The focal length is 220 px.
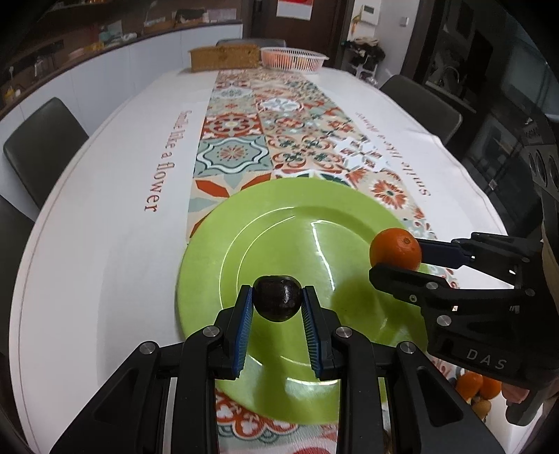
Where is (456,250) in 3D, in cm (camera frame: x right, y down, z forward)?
(12.3, 0.9, 11.0)

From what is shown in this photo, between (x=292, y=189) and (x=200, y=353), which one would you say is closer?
(x=200, y=353)

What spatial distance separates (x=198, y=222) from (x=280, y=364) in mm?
147

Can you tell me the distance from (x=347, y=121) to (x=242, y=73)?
437 mm

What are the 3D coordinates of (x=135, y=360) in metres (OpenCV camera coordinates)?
(-0.050, 0.043, 0.054)

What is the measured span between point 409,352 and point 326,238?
142 mm

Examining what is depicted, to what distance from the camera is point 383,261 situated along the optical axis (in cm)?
13.2

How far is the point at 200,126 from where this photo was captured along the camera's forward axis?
312 millimetres

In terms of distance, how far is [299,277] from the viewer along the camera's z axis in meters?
0.173

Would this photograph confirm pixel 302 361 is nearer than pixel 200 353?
No

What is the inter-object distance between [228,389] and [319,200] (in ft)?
0.596

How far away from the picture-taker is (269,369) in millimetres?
125

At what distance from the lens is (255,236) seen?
0.187 m

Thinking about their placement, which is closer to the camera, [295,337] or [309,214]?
[295,337]

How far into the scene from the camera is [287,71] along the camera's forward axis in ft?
1.979

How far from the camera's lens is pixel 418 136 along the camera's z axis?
0.407 meters

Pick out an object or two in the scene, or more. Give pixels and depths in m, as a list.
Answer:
- small dark round fruit (278, 297): 0.110 m
- white plastic basket (293, 57): 0.573 m
- wicker box (225, 57): 0.551 m
- bare green plate (280, 244): 0.188 m
- patterned runner (245, 139): 0.292 m

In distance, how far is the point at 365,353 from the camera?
0.063 m
